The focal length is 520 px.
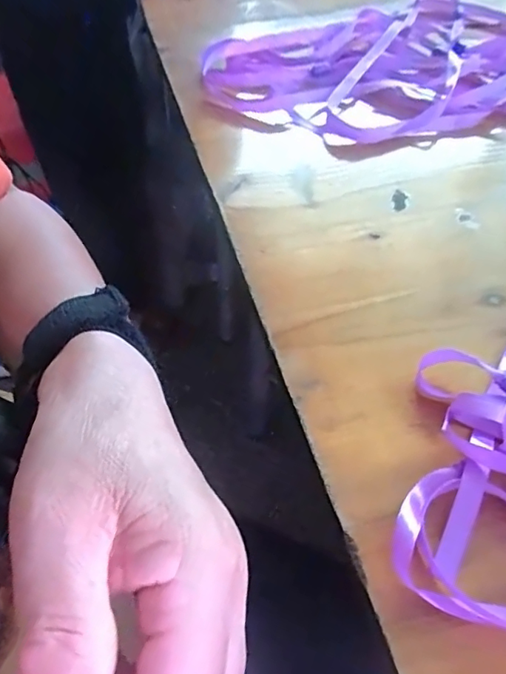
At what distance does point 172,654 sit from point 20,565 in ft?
0.140

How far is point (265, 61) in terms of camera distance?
51.7 cm

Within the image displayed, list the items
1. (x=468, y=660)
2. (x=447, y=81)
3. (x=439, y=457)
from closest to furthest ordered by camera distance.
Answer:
(x=468, y=660), (x=439, y=457), (x=447, y=81)

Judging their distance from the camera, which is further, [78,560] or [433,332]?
[433,332]

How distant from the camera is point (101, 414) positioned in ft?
0.482

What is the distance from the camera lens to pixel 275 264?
340mm

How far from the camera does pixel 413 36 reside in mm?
537

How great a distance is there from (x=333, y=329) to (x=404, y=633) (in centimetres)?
16.9

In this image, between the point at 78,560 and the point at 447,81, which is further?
the point at 447,81

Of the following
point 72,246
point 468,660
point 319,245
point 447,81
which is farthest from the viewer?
point 447,81

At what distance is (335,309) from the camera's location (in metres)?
0.319

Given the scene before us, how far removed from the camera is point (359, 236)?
1.173ft

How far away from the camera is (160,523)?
4.90 inches

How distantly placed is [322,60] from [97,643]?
1.658 ft

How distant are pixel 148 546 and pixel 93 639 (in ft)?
0.082

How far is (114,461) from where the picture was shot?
0.438 ft

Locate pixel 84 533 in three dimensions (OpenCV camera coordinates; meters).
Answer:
(-0.042, 0.050, 0.120)

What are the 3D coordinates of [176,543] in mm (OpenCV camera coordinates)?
(-19, 52, 122)

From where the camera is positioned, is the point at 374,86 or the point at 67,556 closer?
the point at 67,556

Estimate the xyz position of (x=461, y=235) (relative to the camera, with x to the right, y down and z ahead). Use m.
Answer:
(0.132, -0.060, 0.364)

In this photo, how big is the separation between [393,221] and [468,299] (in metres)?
0.076

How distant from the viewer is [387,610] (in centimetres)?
19.7

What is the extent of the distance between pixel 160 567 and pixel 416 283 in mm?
265
